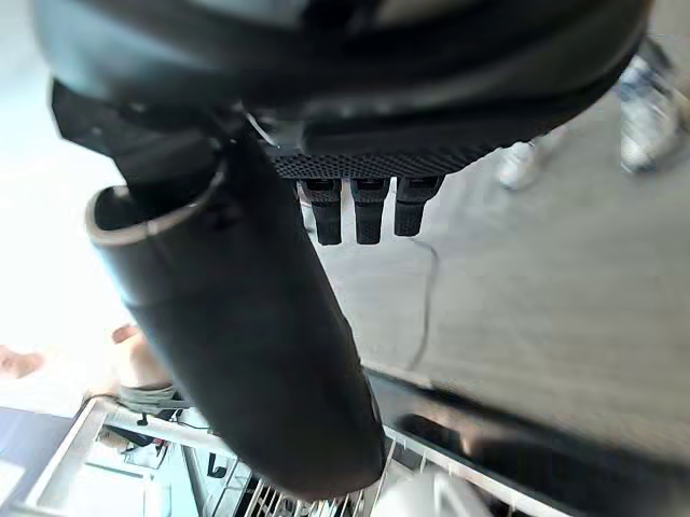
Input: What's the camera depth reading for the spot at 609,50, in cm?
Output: About 4.7 cm
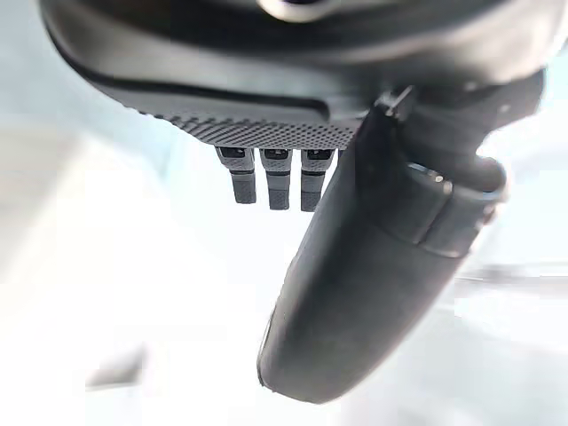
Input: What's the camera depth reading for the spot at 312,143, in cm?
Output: About 8.6 cm
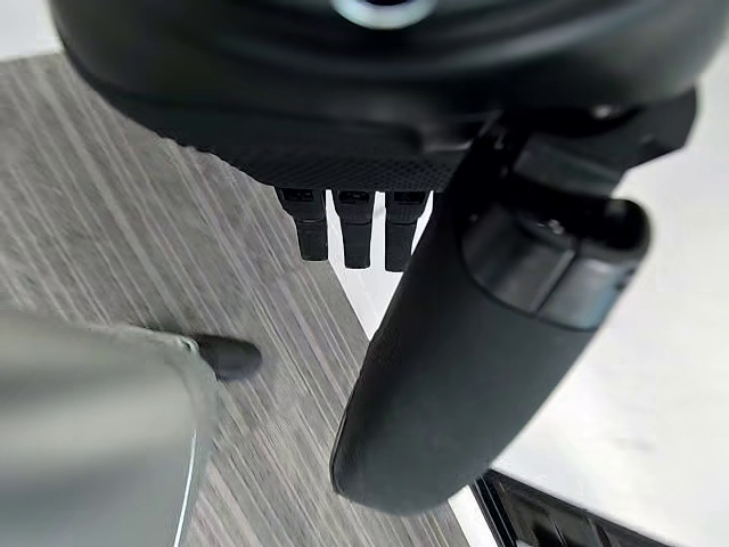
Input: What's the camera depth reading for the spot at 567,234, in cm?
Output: About 4.0 cm
